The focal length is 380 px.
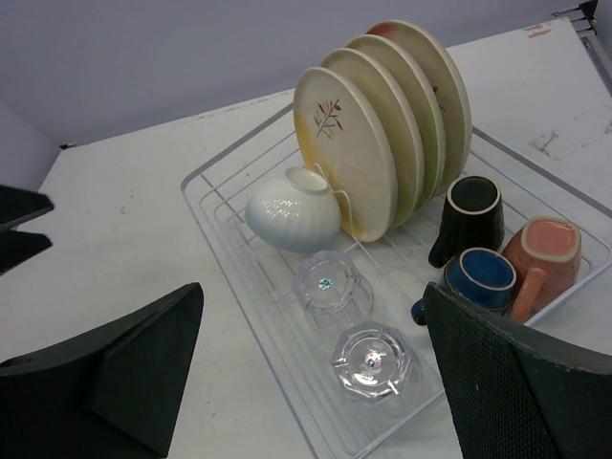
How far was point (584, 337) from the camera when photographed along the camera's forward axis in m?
0.359

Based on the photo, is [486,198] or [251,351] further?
[251,351]

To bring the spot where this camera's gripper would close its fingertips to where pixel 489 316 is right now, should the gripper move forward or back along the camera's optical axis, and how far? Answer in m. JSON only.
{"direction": "back", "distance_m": 0.045}

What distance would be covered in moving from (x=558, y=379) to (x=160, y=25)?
2.627ft

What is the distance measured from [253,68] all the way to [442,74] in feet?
1.595

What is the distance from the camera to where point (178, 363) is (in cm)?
12.4

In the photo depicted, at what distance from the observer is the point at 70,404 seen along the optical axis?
72 mm

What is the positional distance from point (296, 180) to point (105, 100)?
25.10 inches

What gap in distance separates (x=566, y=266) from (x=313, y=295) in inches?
8.59

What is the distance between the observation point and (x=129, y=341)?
0.093 metres

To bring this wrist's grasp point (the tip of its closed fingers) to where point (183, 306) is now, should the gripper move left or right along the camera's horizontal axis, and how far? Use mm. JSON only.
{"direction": "left", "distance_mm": 43}

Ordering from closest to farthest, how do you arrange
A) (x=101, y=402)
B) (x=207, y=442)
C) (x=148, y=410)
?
(x=101, y=402) → (x=148, y=410) → (x=207, y=442)

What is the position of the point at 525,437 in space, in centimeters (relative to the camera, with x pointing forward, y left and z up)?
(7.6, -4.3, -4.1)

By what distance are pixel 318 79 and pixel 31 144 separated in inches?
33.56

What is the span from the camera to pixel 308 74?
414 mm

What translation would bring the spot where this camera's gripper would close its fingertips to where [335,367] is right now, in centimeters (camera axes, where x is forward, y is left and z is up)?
(16.6, -1.9, -9.3)

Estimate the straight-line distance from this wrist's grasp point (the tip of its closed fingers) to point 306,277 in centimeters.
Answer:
22.2

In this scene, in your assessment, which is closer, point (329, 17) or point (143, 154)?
point (329, 17)

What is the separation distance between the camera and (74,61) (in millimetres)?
749

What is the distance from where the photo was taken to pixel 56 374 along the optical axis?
6.8cm

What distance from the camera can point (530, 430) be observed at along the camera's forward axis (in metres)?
0.074

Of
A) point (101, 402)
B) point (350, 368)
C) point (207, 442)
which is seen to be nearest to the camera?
point (101, 402)

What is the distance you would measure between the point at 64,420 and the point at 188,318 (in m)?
0.064

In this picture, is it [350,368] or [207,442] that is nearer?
[350,368]

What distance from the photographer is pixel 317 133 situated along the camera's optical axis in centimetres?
46.8

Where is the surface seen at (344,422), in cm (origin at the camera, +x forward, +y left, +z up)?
(39.1, -3.2, -19.5)

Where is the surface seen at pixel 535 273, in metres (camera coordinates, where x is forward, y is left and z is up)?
(0.318, -0.189, -0.033)
